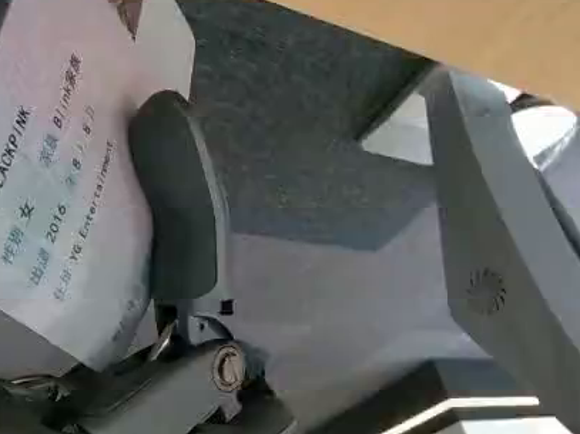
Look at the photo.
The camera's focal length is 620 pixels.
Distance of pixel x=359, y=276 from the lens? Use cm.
222.1 cm from the camera.
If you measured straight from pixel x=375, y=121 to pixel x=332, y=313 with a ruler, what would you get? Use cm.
Around 105.5 cm, point to point.
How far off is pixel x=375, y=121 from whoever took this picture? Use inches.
Looks like 60.9 in.
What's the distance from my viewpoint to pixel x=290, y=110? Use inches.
The depth is 56.8 in.
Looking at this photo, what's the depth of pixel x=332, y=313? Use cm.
The depth is 241.3 cm.
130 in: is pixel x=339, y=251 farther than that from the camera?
no
